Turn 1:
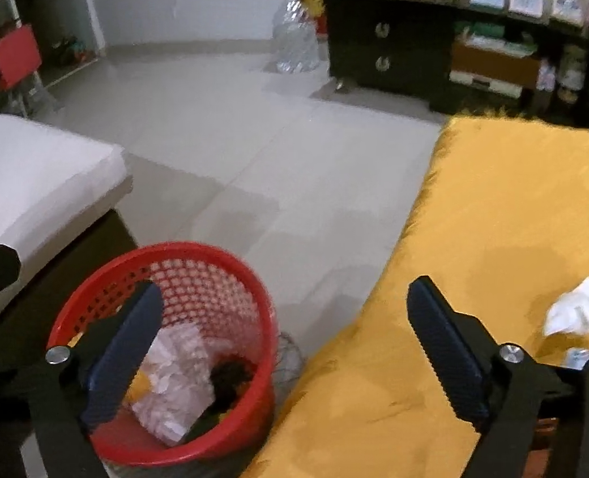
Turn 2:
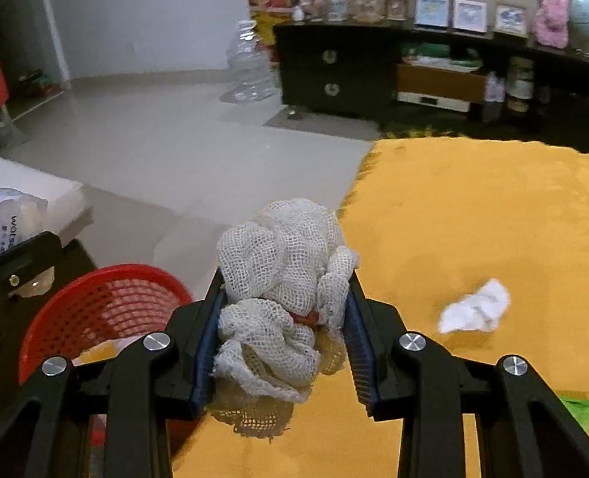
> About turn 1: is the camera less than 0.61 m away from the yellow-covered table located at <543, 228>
yep
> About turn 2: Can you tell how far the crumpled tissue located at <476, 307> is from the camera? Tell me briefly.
Estimated at 0.263 m.
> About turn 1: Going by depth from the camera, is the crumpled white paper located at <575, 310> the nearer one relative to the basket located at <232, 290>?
yep
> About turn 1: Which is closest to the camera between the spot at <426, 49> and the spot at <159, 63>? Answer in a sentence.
The spot at <426, 49> sits closer.
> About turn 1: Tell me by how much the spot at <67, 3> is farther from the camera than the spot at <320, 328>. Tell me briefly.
Roughly 1.884 m.
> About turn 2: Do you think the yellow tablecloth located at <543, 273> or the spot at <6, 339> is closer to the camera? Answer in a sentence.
The yellow tablecloth located at <543, 273> is nearer.
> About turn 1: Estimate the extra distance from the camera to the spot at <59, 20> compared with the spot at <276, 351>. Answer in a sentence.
The spot at <59, 20> is farther by 2.613 m.
